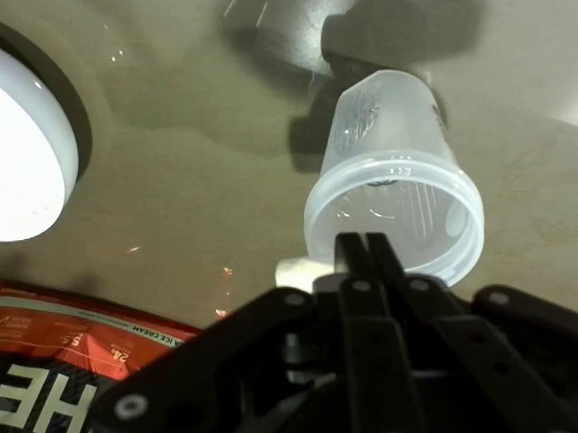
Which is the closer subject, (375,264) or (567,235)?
(375,264)

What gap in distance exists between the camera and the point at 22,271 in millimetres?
520

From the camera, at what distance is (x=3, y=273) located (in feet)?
1.73

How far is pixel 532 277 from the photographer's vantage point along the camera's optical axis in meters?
0.43

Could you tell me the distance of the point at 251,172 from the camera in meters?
0.40

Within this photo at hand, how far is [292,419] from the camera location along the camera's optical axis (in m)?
0.09

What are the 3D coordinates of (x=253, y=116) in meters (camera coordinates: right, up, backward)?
(-0.027, 0.074, -0.361)

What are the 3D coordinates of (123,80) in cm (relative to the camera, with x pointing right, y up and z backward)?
(-12.1, 10.0, -35.4)

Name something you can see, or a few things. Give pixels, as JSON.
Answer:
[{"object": "scoop", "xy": [307, 269]}]

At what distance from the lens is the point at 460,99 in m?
0.33

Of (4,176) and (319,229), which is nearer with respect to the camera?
(319,229)

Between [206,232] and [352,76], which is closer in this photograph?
[352,76]

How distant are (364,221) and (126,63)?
20.5cm

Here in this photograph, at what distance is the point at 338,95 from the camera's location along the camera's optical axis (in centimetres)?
34.2

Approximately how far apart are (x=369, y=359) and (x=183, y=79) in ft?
0.98

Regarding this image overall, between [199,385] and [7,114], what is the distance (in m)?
0.29

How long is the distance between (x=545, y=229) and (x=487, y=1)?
19.5 centimetres

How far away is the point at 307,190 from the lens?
0.40 metres
